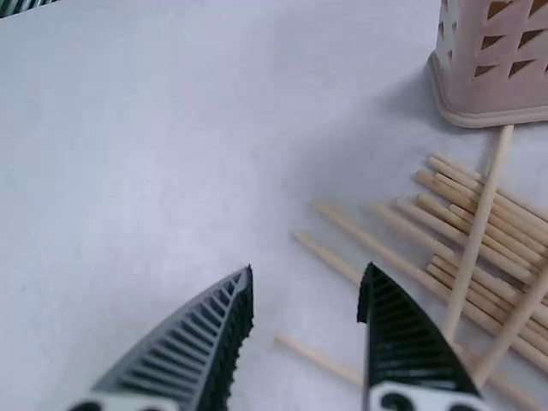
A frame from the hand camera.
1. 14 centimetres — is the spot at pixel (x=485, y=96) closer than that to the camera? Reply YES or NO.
NO
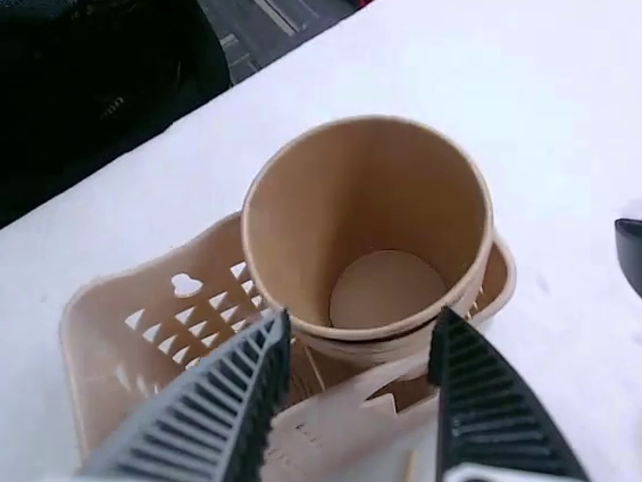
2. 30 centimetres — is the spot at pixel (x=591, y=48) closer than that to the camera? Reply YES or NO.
NO
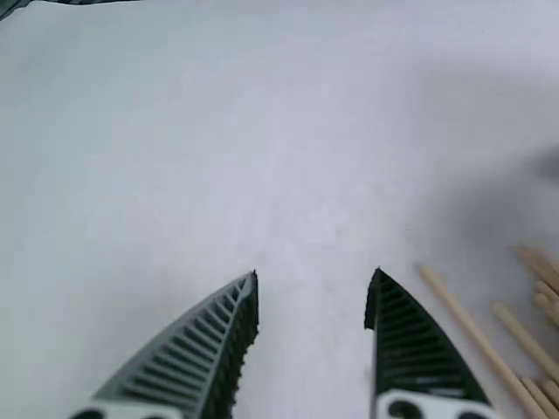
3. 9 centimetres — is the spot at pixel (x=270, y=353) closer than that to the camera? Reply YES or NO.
NO
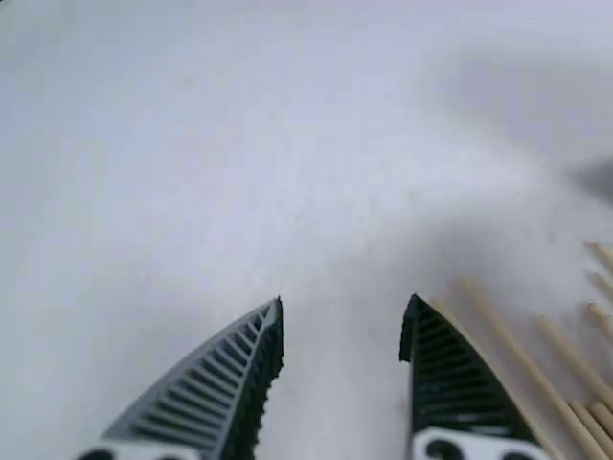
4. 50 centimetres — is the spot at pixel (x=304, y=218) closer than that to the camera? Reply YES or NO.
YES
